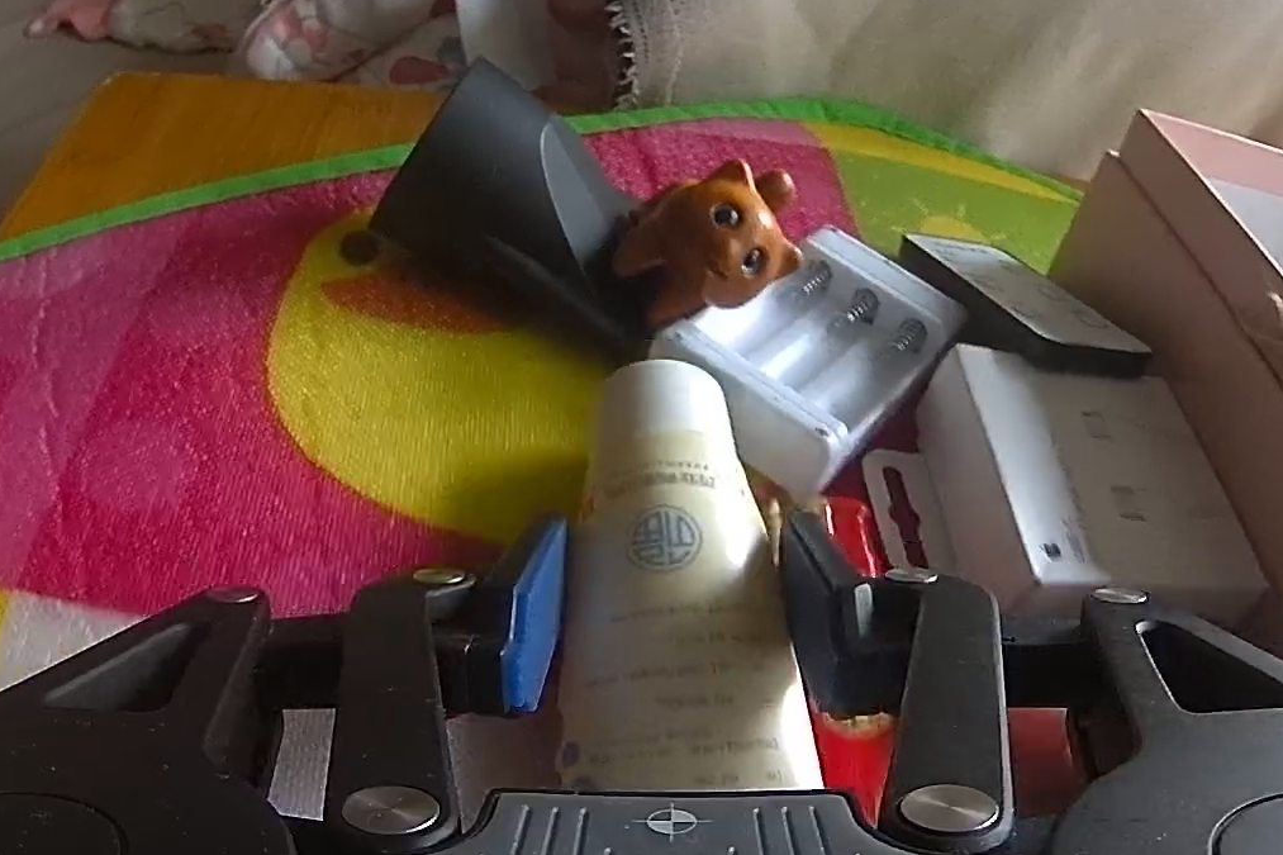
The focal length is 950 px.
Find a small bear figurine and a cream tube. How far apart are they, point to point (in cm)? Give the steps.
Small bear figurine: pixel (717, 243), depth ≈ 20.4 cm
Cream tube: pixel (682, 689), depth ≈ 11.4 cm
Difference in the image plane ≈ 6.2 cm
Depth difference = 20.4 − 11.4 = 9.0 cm
Total distance = √(difference in the image plane² + depth difference²) = √(6.2² + 9.0²) = 10.9 cm
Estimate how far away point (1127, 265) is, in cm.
24.8
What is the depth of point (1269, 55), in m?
0.350
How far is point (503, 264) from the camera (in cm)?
21.3
